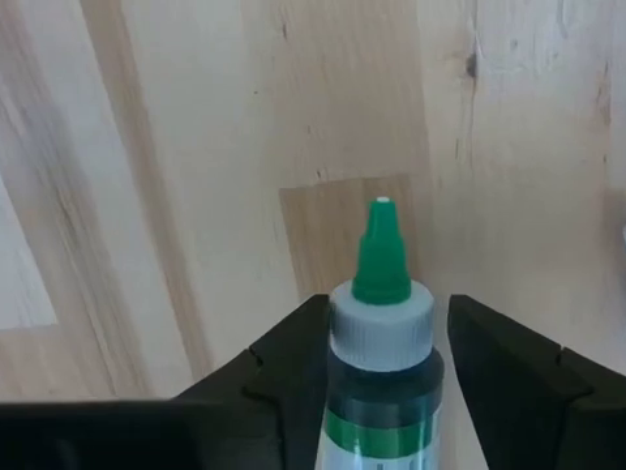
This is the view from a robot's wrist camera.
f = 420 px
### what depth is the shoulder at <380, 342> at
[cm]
approx. 9.5 cm

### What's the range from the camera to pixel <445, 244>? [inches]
approx. 4.7 in

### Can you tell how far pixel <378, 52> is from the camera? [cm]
approx. 10.7 cm

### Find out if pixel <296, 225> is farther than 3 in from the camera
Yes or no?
yes

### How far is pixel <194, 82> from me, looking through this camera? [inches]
approx. 4.7 in

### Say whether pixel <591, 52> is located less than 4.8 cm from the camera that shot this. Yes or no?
no

